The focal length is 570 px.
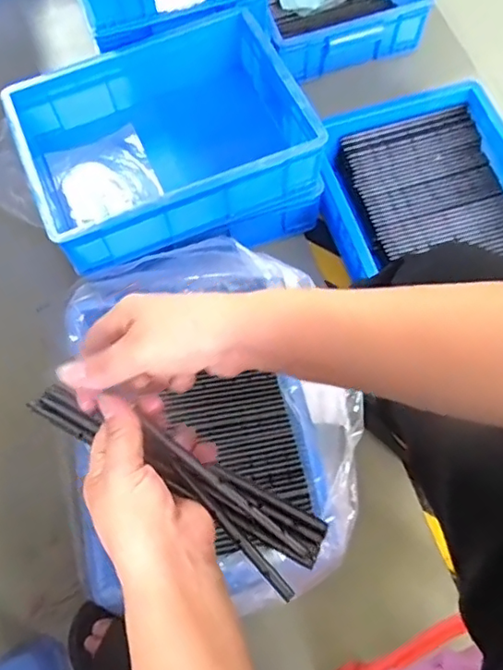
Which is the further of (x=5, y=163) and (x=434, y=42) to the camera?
(x=434, y=42)

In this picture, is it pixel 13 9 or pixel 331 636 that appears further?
pixel 13 9

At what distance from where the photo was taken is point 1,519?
864 mm

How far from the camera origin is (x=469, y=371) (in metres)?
0.349

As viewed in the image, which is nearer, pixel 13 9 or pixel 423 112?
pixel 423 112

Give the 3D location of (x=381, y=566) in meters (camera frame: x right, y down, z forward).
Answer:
(0.182, 0.323, 0.802)

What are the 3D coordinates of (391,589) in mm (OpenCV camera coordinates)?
(194, 351, 792)

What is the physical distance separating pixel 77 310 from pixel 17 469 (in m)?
0.282

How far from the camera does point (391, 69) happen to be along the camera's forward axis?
4.089ft

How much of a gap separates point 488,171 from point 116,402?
0.858 metres

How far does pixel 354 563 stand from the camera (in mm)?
807

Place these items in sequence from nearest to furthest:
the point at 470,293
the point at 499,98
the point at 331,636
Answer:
the point at 470,293 < the point at 331,636 < the point at 499,98

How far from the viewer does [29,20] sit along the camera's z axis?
49.09 inches

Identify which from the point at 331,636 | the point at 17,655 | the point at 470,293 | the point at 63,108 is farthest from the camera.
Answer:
the point at 63,108

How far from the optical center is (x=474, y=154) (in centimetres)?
99.6

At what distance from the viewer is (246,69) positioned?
96.9 centimetres

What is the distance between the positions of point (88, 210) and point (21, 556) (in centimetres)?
53.8

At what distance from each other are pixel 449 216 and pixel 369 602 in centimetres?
60.5

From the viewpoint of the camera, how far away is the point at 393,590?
793mm

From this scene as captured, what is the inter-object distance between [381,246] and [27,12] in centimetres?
96.9

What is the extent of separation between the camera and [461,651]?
0.540 meters

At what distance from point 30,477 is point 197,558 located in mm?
643

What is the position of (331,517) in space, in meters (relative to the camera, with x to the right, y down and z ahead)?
(0.097, 0.220, 0.689)
